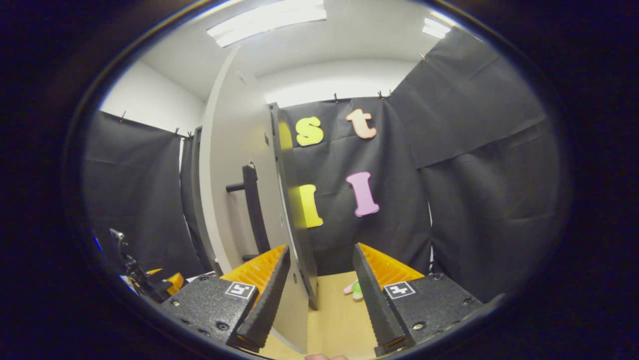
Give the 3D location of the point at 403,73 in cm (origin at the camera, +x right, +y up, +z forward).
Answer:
(83.8, 126.6, 107.5)

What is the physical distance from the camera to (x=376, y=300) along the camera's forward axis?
0.210ft

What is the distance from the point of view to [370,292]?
78 millimetres

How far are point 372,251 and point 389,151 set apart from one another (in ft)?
3.079

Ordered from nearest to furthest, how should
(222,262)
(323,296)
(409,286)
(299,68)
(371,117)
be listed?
(409,286) → (222,262) → (323,296) → (371,117) → (299,68)

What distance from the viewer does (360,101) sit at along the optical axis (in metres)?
1.009

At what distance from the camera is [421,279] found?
0.066 m

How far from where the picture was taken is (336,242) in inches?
34.26

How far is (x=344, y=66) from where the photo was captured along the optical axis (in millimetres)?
1171

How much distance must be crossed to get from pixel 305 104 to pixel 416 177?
95.0 centimetres

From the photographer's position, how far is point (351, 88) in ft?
3.613

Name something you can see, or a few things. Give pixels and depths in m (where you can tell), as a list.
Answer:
- open door (294, 299)
- small plush toy (353, 288): 0.516 m

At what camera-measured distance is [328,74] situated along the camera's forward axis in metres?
1.182

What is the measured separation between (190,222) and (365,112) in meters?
1.504

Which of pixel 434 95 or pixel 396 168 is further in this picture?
pixel 396 168

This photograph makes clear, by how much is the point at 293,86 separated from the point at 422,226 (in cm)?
164.5

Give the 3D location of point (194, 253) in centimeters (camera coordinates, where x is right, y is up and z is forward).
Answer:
(-89.4, -55.9, 76.8)

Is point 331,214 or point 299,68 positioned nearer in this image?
point 331,214
